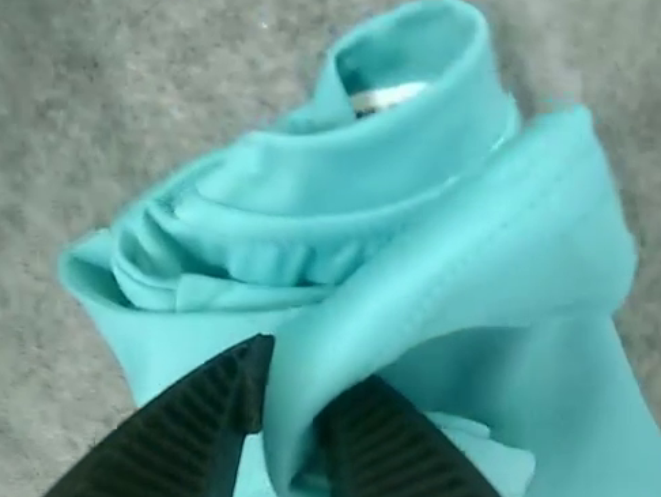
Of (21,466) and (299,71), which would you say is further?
(21,466)

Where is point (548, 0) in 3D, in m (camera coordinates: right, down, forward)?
(0.050, -0.057, 0.142)

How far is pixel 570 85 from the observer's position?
15.0 cm

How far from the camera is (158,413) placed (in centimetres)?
10.2

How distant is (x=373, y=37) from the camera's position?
5.51 inches

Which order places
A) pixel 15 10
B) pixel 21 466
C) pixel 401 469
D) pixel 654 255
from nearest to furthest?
1. pixel 401 469
2. pixel 15 10
3. pixel 654 255
4. pixel 21 466

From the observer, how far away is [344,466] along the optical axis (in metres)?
0.096

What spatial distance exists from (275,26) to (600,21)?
76mm

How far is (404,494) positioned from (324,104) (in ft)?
0.288

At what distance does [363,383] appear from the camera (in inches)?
4.66

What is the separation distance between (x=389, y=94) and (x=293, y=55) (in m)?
0.025

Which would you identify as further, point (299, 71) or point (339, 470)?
point (299, 71)

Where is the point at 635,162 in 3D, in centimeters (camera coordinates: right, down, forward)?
(7.8, -2.2, 15.8)

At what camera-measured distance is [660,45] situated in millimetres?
147

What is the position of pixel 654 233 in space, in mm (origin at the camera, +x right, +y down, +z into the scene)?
(87, -4, 166)

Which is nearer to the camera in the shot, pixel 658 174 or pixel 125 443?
pixel 125 443

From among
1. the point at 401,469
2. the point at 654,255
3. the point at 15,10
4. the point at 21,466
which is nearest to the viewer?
the point at 401,469

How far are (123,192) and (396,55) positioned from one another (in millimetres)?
76

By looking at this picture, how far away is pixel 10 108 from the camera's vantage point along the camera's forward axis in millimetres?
148

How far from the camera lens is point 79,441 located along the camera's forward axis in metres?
0.187

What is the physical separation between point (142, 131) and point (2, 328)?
7.2 cm

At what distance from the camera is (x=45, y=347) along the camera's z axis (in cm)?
17.4
